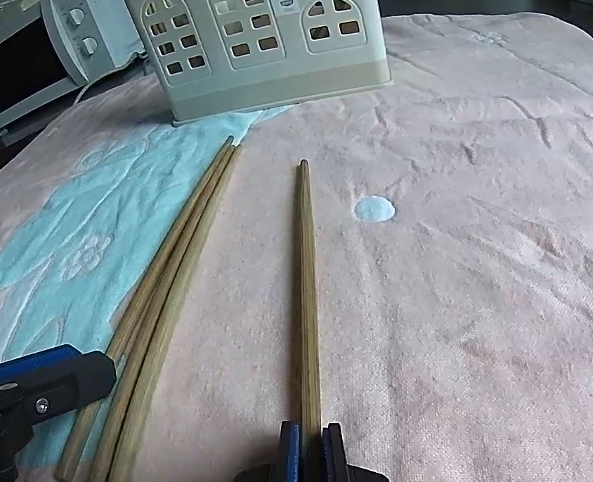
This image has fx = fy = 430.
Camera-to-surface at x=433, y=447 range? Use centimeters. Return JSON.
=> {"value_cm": 11.1}
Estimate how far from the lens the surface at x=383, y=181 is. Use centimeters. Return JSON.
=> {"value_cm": 22.1}
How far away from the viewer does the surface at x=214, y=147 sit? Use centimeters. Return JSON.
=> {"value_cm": 30.7}
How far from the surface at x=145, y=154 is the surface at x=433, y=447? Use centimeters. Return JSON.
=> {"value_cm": 31.1}
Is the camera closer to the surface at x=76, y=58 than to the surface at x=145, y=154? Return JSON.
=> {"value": false}
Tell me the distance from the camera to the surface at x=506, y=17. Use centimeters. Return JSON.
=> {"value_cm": 49.1}
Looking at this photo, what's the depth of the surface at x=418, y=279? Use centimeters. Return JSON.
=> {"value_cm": 16.3}
